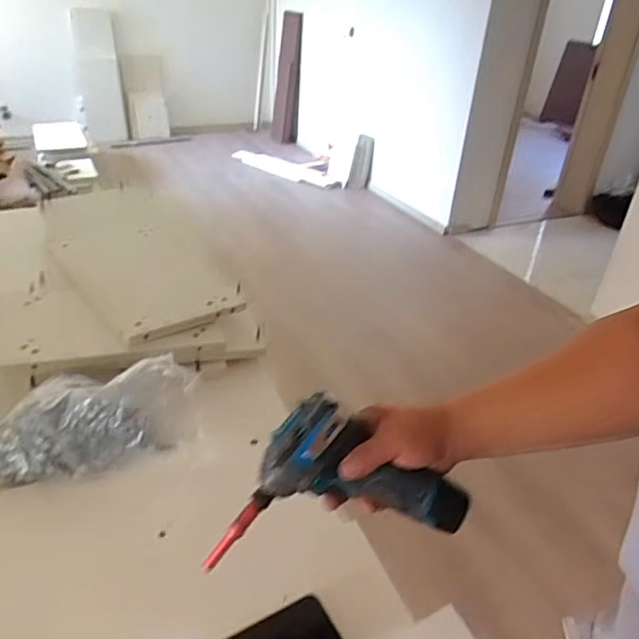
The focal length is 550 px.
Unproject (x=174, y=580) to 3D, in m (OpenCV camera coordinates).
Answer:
(-0.173, 0.313, 0.661)

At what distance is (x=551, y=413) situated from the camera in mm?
544

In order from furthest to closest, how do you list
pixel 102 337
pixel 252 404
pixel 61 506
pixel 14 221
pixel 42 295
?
pixel 14 221 → pixel 102 337 → pixel 42 295 → pixel 252 404 → pixel 61 506

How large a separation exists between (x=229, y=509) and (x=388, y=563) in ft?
3.09

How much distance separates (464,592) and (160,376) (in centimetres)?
122.6

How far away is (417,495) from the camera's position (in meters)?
0.54

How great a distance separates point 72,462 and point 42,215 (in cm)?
98.1

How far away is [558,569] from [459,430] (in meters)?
1.27

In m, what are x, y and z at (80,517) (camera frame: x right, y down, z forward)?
(-0.301, 0.250, 0.695)

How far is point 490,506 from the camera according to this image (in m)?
1.56

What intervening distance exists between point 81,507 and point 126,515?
0.06 metres

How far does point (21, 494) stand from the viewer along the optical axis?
73.3 centimetres

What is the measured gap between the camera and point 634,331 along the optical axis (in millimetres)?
519

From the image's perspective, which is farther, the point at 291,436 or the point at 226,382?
the point at 226,382

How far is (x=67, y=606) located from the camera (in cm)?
61.7

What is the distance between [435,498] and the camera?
1.780ft

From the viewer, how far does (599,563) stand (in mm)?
1547

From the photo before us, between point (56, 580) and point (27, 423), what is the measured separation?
0.23 meters

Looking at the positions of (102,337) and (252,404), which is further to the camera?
(102,337)

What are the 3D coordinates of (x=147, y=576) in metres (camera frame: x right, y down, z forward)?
(-0.206, 0.307, 0.657)

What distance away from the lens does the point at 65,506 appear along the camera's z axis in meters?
0.71

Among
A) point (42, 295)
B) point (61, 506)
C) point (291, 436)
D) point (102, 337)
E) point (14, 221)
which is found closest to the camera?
point (291, 436)

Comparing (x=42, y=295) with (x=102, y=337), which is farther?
(x=102, y=337)
